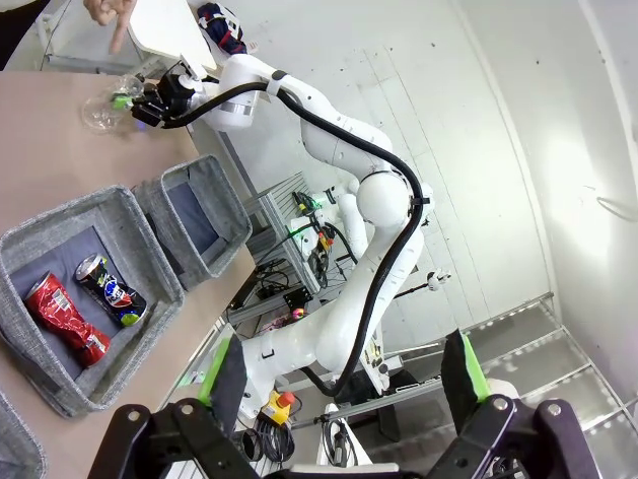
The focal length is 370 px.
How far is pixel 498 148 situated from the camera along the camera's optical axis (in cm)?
327.7

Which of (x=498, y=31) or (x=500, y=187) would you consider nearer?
(x=498, y=31)

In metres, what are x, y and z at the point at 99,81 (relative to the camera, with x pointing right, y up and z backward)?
(-0.464, 0.336, -0.632)

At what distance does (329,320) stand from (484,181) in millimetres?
3142

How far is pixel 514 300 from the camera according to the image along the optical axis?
3.731 meters

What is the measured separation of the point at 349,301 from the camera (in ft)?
2.608

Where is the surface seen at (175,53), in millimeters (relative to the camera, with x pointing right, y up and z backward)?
(-476, 621, -1053)

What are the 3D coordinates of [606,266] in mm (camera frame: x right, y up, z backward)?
(2261, -199, -2266)

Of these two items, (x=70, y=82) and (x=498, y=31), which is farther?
(x=498, y=31)

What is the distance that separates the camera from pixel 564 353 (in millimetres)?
2931

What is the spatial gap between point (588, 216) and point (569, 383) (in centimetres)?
146.5

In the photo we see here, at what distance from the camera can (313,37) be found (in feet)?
10.304

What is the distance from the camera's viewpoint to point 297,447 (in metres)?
1.082

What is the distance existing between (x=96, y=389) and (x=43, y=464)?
6.62 inches

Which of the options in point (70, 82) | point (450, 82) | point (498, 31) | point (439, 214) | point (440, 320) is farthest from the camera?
point (440, 320)

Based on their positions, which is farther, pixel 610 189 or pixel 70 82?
pixel 610 189

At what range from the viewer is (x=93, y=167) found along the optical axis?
1.821ft

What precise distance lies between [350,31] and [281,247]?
7.766 feet

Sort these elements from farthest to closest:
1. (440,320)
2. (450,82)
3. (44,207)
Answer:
(440,320) → (450,82) → (44,207)

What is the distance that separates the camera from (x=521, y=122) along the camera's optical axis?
286.7 centimetres

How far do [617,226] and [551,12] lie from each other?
1.481 metres

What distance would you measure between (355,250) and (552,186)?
2.189 m

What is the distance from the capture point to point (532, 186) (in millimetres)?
3260
